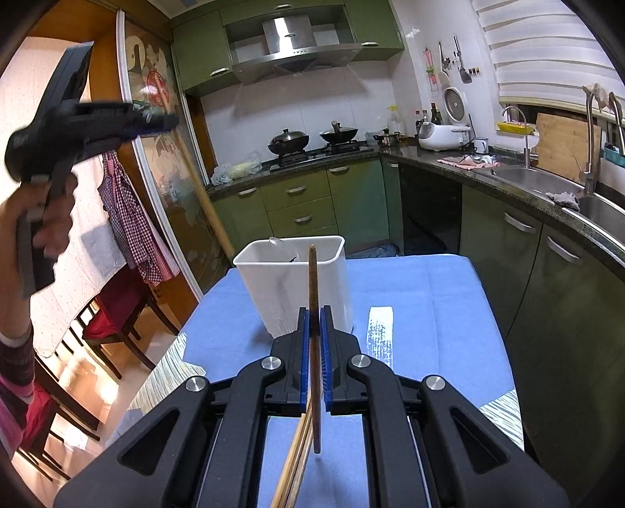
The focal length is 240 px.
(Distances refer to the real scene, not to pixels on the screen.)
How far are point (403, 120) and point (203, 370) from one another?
227.9cm

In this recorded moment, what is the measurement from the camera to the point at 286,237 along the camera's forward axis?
178.9cm

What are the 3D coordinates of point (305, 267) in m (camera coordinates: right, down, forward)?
(-0.006, 0.011, 0.274)

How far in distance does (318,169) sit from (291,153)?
0.302m

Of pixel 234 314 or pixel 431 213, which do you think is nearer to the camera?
pixel 234 314

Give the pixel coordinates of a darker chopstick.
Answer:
(313, 313)

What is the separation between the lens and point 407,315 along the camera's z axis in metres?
0.365

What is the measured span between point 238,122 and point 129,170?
120.2cm

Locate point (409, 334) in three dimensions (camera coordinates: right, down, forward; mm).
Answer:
(152, 116, 332)

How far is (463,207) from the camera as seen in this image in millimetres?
799

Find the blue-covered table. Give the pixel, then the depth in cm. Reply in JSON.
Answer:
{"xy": [429, 297], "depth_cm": 38.6}

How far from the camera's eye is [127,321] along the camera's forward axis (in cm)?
107.7

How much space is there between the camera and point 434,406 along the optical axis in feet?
0.179

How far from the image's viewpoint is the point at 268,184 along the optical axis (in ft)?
5.179

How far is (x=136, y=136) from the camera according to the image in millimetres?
174

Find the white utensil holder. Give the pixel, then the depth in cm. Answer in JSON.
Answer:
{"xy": [291, 285], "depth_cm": 29.9}

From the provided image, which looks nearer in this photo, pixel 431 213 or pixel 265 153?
pixel 431 213

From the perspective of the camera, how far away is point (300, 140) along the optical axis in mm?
1632

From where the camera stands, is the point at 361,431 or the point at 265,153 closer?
the point at 361,431

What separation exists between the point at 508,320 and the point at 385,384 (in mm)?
897
